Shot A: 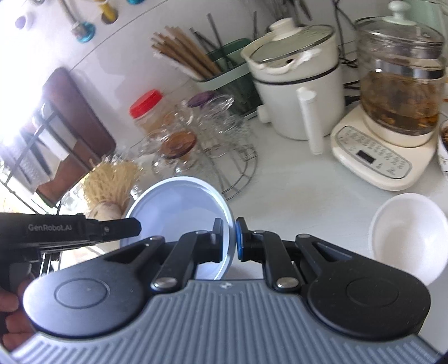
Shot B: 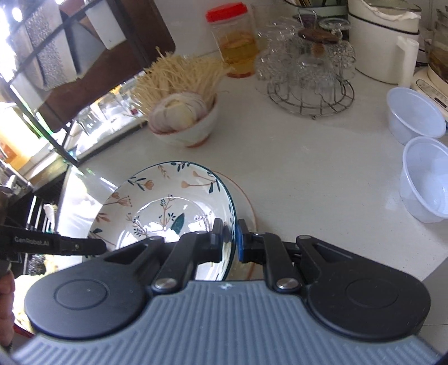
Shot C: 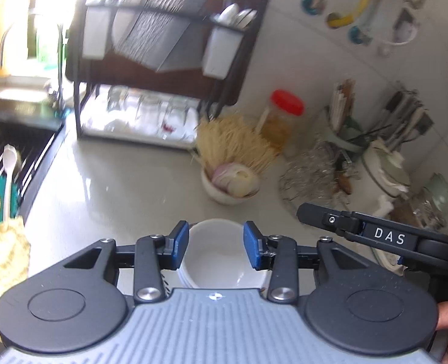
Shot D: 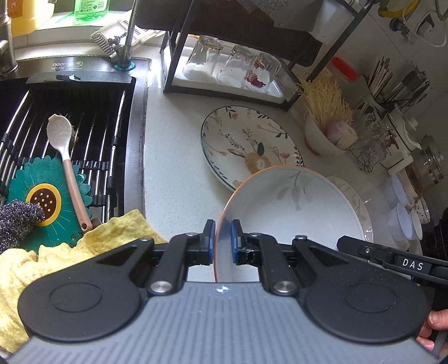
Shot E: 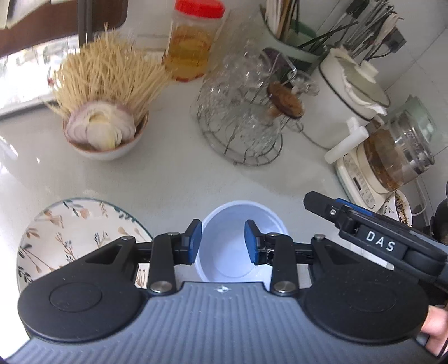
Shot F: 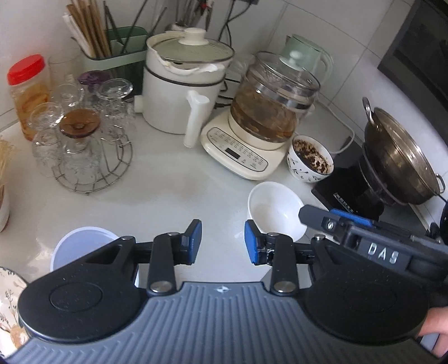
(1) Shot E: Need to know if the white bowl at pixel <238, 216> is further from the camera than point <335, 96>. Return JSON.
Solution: {"estimate": false}
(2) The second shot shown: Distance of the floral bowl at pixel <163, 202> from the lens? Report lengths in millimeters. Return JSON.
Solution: {"estimate_mm": 208}
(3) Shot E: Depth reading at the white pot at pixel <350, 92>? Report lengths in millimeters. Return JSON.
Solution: {"estimate_mm": 319}
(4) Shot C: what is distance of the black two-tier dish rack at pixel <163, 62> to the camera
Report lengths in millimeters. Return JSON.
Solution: {"estimate_mm": 355}
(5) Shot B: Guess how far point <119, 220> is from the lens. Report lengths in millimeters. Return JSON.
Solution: {"estimate_mm": 207}
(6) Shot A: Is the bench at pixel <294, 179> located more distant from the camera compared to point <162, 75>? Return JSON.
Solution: {"estimate": false}
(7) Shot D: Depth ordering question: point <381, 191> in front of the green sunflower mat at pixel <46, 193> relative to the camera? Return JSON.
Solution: {"estimate": false}
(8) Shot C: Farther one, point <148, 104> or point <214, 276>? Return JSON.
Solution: {"estimate": "point <148, 104>"}
